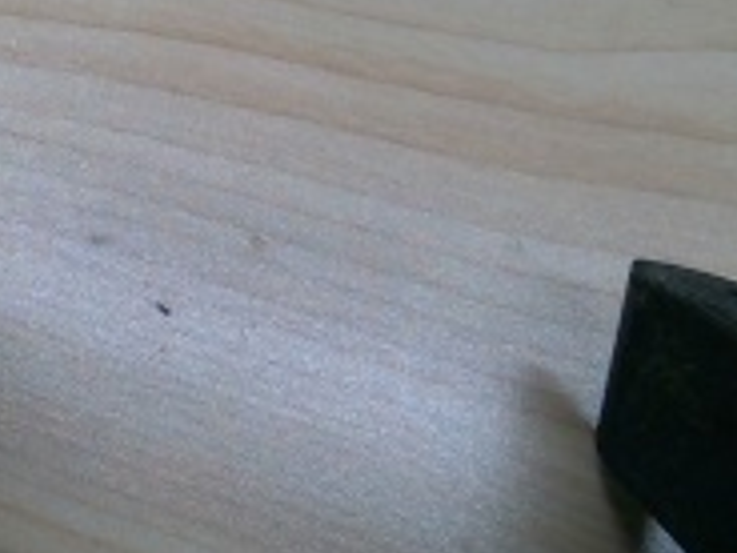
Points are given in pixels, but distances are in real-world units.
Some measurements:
[INFO] range the spot at pixel (54, 270) to the spot at pixel (630, 142): 8 centimetres
[INFO] nearest to cam (the spot at pixel (514, 22)|the spot at pixel (514, 526)): the spot at pixel (514, 526)
[INFO] range to the spot at pixel (630, 142): 13 centimetres
[INFO] proximity winner the spot at pixel (682, 398) vs the spot at pixel (118, 38): the spot at pixel (682, 398)
[INFO] 3D dist the spot at pixel (146, 386) to the spot at pixel (682, 398): 6 centimetres
[INFO] the spot at pixel (146, 386) depth (from camera): 10 centimetres
[INFO] the spot at pixel (514, 526) to the spot at pixel (514, 22) straight line: 8 centimetres
[INFO] the spot at pixel (54, 270) range from camera: 10 centimetres
